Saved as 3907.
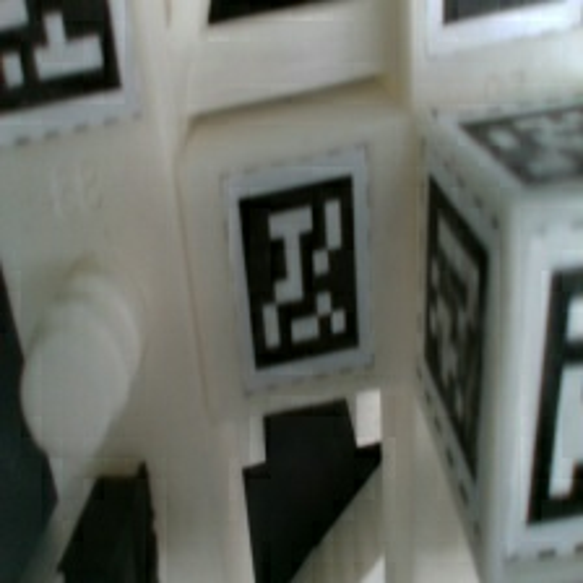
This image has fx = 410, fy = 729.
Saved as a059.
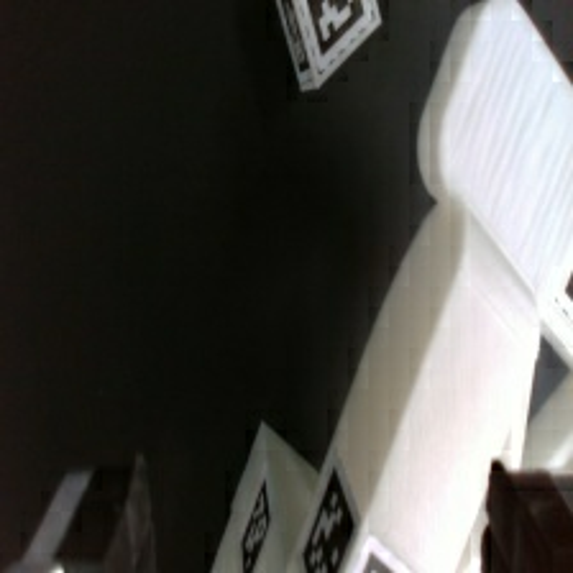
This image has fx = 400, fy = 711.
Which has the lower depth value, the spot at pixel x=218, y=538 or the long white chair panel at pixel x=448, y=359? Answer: The long white chair panel at pixel x=448, y=359 is closest.
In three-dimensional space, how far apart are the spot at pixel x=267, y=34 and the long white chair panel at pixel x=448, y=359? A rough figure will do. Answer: I'd say 12 cm.
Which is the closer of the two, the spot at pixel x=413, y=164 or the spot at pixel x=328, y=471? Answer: The closer one is the spot at pixel x=328, y=471.
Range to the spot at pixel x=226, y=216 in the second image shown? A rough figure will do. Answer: About 19 cm.
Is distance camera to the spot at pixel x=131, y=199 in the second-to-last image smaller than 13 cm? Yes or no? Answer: Yes
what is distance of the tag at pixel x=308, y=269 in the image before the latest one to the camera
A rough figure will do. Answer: 7 cm or so.
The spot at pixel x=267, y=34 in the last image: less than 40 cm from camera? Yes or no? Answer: Yes
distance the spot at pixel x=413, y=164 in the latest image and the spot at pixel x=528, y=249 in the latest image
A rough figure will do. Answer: Just about 9 cm.
